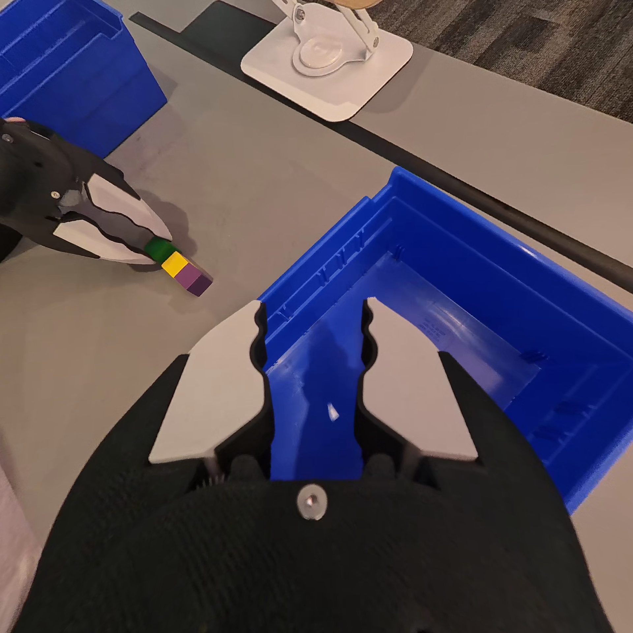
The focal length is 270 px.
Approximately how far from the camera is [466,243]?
0.674 feet

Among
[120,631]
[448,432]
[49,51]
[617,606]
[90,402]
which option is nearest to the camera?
[120,631]

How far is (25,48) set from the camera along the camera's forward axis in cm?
41.3

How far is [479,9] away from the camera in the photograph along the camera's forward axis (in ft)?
4.363

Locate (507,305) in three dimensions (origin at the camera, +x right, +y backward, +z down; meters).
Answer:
(0.157, -0.219, -0.009)

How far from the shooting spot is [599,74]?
1118mm

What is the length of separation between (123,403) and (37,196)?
0.217m

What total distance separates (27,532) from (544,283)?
0.545 metres

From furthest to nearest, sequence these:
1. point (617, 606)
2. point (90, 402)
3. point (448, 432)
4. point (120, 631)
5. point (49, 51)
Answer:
1. point (49, 51)
2. point (90, 402)
3. point (617, 606)
4. point (448, 432)
5. point (120, 631)

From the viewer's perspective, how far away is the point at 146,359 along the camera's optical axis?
31.4cm

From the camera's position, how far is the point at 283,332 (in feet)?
0.813

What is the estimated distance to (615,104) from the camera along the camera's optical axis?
1.068m

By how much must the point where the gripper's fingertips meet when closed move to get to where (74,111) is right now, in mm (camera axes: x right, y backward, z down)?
(-322, -210, -267)

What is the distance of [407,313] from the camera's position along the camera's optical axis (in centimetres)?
27.6

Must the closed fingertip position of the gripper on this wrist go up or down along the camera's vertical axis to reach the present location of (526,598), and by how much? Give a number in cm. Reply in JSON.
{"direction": "down", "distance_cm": 4.8}

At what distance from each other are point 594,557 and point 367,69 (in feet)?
1.887

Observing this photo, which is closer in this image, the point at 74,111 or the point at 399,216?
the point at 399,216

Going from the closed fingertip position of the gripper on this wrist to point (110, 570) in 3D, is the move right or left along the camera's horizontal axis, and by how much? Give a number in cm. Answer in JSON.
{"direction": "left", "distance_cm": 3.2}

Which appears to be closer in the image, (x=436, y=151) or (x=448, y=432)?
(x=448, y=432)

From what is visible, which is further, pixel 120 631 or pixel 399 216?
pixel 399 216

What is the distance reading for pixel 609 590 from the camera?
0.200m

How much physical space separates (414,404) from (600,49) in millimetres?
1995

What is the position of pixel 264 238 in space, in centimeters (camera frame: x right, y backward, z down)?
(-6.4, -33.1, -9.7)

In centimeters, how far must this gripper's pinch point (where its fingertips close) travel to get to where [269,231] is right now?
22.0

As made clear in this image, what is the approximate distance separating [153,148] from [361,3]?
33.8 centimetres

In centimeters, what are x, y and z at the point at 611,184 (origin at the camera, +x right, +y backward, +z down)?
(30.9, -27.8, -13.8)

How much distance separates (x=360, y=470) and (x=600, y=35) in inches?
80.90
